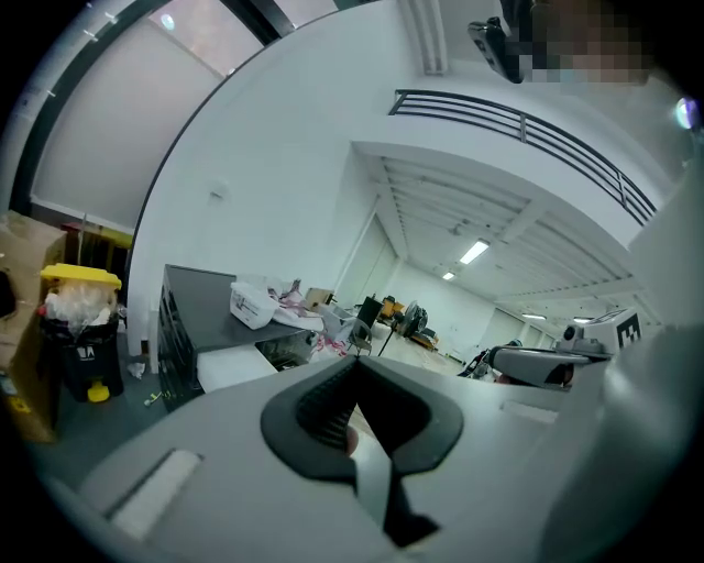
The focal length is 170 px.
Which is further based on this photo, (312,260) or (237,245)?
(312,260)

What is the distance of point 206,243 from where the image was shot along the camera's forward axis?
0.837 metres

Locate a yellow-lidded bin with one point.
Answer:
[78, 279]

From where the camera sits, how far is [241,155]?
30.21 inches

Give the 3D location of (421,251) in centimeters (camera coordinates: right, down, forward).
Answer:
(198.6, -78.0, 459.8)

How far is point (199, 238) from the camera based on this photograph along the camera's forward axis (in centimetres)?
78.9

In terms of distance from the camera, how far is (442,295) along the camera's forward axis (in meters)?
5.160

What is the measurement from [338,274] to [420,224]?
1.997 m

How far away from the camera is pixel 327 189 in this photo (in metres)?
1.526

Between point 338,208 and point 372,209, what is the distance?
88.2 cm

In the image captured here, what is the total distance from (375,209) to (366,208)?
0.251 meters

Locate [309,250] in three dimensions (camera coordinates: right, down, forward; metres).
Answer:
(-0.465, -0.298, 1.725)

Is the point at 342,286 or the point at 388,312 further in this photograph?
the point at 388,312

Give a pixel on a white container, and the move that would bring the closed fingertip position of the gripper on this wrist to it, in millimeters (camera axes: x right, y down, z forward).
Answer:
[252,306], offset (-300, 28, 325)

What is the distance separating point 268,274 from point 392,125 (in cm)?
187.6

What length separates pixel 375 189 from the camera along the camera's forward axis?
2.321m

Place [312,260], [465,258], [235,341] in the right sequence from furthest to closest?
1. [465,258]
2. [312,260]
3. [235,341]

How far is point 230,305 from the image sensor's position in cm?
45.6

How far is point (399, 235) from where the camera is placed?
167.76 inches
